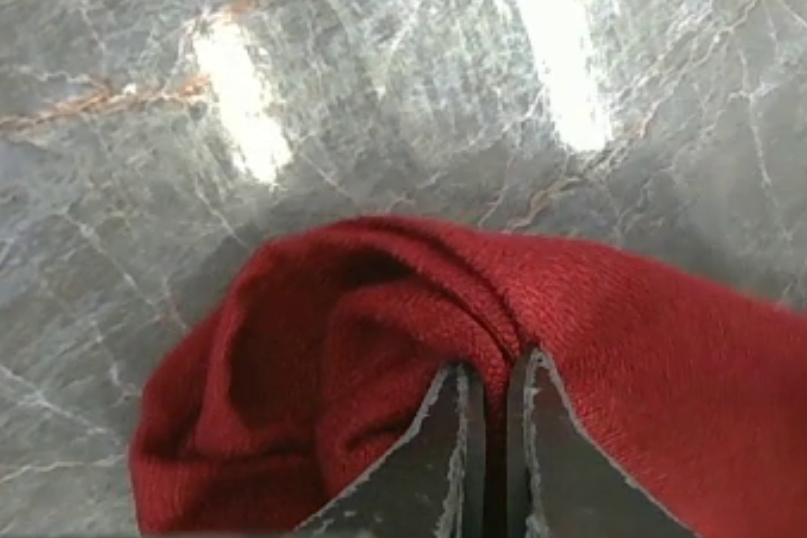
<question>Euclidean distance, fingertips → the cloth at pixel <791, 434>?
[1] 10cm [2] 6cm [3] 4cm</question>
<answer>2</answer>
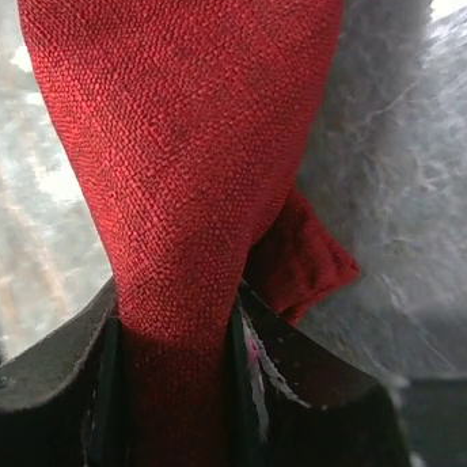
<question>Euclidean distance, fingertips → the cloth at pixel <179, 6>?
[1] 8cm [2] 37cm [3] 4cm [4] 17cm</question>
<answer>1</answer>
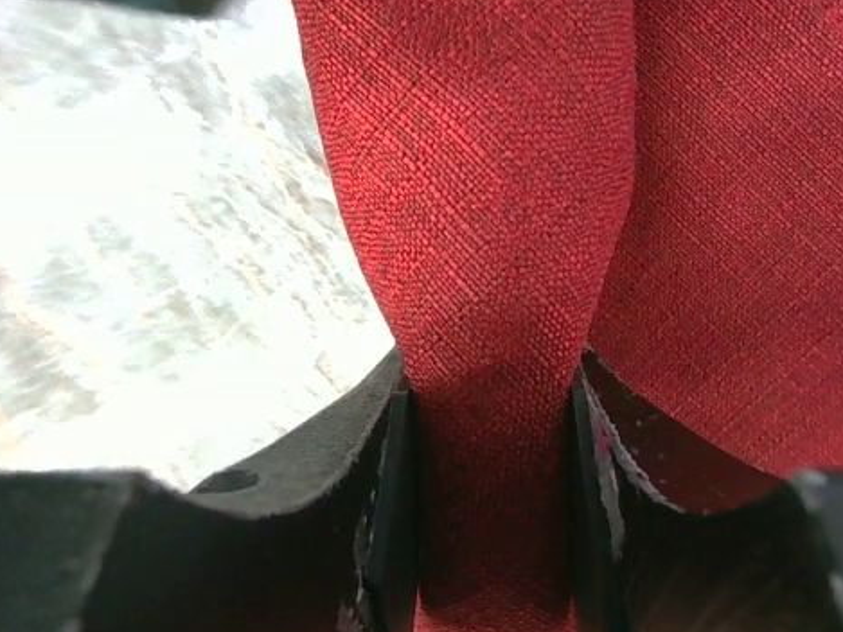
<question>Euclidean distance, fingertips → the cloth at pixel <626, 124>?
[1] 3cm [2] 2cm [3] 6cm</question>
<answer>3</answer>
